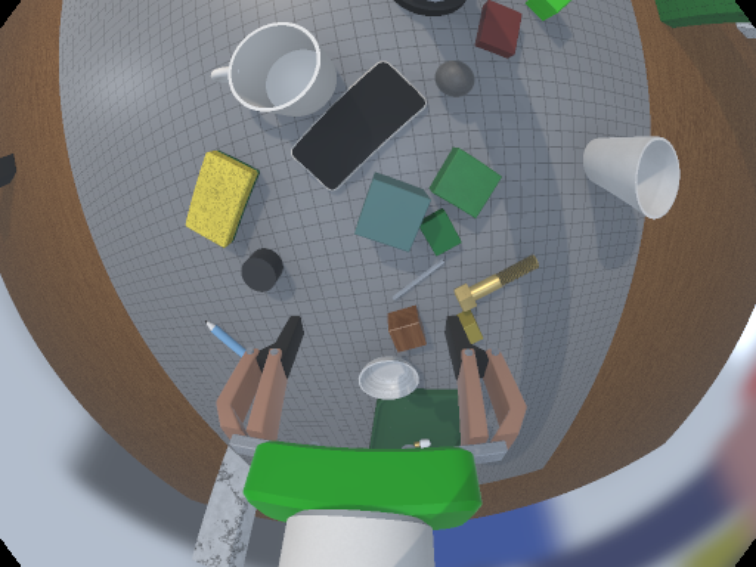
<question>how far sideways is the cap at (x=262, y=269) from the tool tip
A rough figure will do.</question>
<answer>14 centimeters left.</answer>
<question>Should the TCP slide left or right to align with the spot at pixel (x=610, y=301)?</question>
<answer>Right.</answer>
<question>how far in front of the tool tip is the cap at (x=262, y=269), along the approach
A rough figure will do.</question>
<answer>About 14 centimeters.</answer>
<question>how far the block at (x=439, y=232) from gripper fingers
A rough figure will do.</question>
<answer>About 17 centimeters.</answer>
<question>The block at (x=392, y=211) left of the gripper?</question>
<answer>No.</answer>
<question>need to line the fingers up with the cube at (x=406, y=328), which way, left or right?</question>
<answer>Right.</answer>
